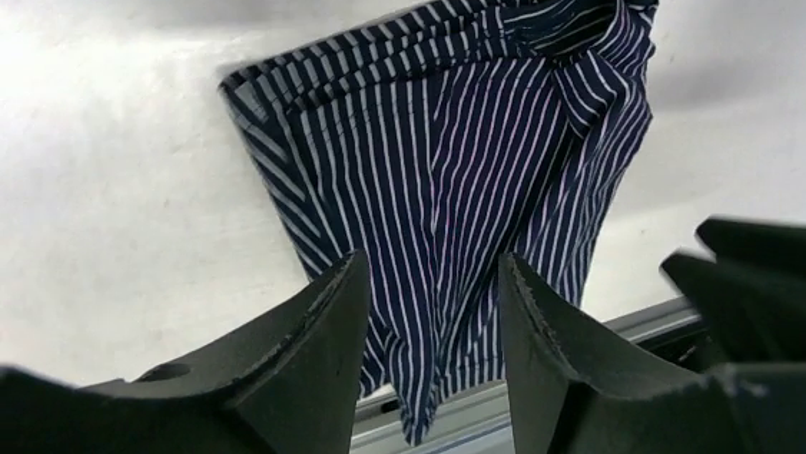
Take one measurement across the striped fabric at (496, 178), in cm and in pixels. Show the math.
Real size ≈ 18.1 cm
Edges: (304, 267), (647, 109)
Size in pixels = √((647 − 304)² + (267 − 109)²) = 378 px
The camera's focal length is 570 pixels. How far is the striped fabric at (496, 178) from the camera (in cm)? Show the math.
Distance from the camera = focal length × real size / size in pixels = 570 × 18.1 / 378 = 27.3 cm
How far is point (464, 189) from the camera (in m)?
0.28
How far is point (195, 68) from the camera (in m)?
0.20
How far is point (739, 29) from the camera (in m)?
0.30
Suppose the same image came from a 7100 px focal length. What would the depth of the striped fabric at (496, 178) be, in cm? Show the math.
Distance from the camera = focal length × real size / size in pixels = 7100 × 18.1 / 378 = 340.0 cm
